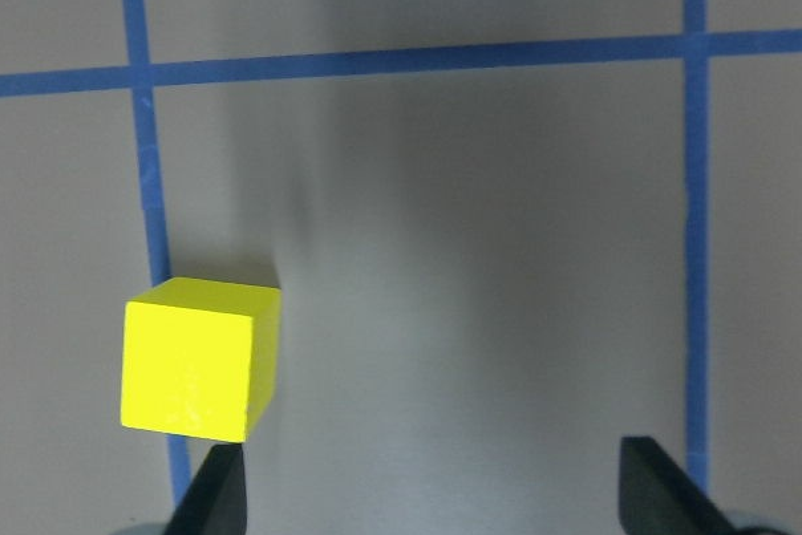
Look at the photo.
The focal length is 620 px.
In the left-right direction, the block at [198, 336] is displaced from the claw by 8.3cm to the left.
The along-axis distance from the fingertips to the block at [198, 336] works out to 7.6cm.
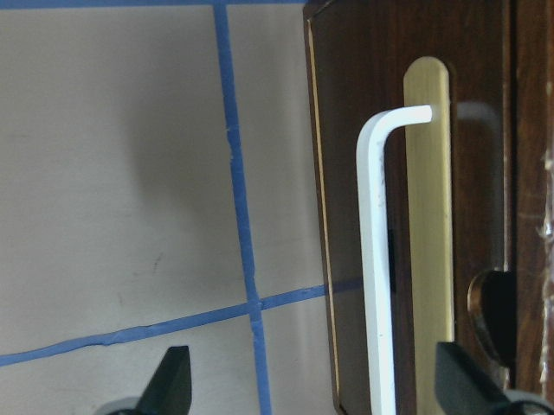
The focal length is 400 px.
In the left-right direction, the white handle at [374, 134] is displaced from the claw by 2.7cm to the right.
The along-axis distance from the fingertips to the white handle at [374, 134] works out to 1.9cm.
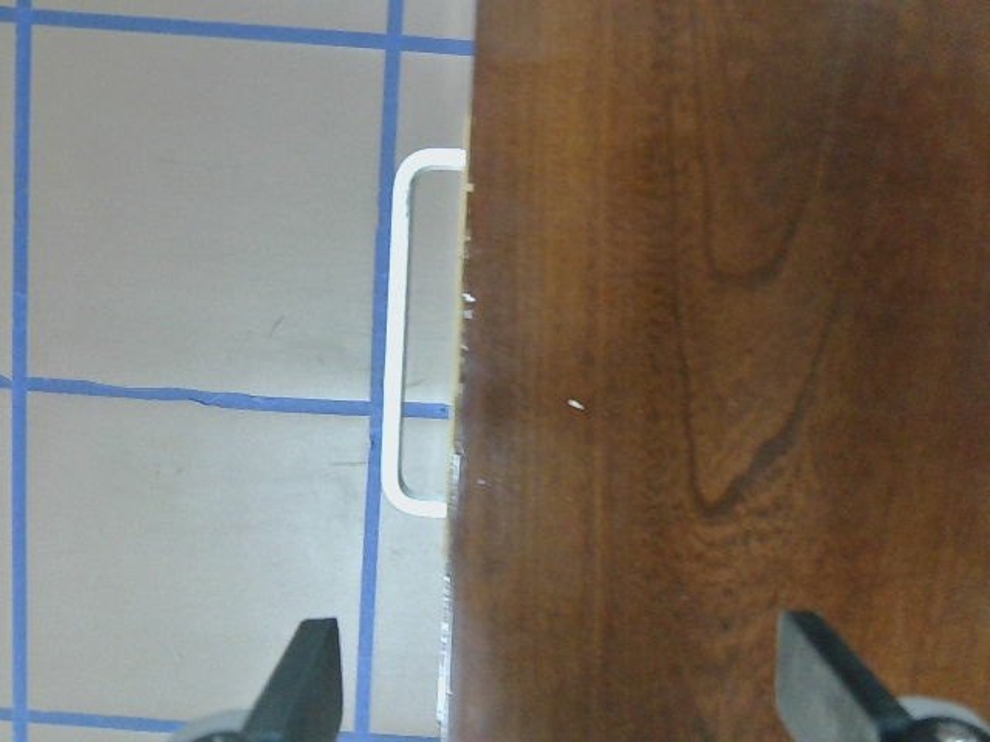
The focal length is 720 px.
In the left-right direction, the white handle at [424, 161] is displaced from the claw by 6.4cm to the left.
The along-axis distance from the fingertips to the white handle at [424, 161] works out to 33.4cm.
